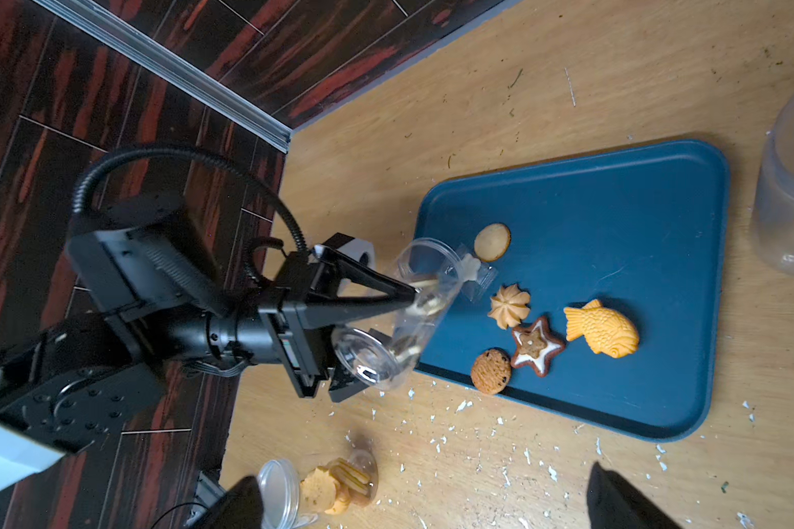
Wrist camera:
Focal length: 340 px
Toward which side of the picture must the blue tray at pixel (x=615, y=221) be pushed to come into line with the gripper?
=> Left.
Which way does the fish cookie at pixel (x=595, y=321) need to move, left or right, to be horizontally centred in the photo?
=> Left.
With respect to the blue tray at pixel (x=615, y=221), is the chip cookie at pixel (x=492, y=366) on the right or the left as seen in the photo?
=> Left.
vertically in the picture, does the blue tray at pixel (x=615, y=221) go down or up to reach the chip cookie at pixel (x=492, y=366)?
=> Down.
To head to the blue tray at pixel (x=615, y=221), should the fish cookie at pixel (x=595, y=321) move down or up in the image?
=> Up.
